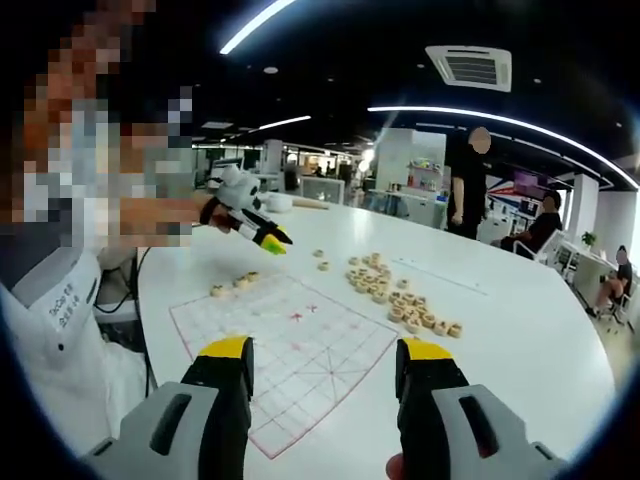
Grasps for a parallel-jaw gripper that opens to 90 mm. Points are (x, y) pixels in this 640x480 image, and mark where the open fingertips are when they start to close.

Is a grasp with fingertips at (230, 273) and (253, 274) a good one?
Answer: No

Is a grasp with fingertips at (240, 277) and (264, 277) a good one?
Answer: Yes

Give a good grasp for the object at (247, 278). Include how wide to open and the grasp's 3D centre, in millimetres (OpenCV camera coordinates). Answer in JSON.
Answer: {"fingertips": [[240, 273], [257, 287]], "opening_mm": 67, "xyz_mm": [-151, 77, 395]}

